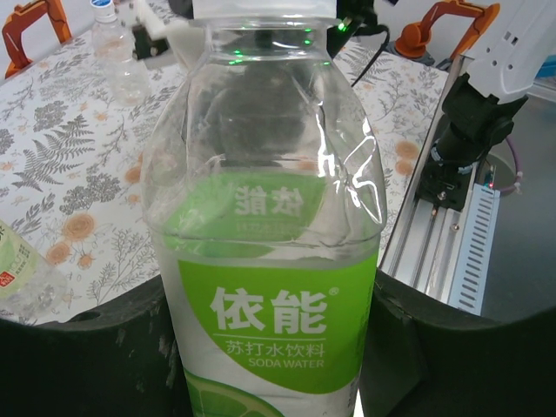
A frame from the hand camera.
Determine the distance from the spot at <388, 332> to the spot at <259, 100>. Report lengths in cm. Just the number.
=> 6.4
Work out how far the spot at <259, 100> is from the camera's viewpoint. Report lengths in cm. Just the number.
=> 7.6
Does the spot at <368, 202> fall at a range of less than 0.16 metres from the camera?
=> yes
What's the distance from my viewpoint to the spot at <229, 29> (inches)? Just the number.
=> 3.0
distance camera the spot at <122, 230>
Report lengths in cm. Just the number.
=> 45.3
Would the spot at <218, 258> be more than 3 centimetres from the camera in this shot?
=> yes
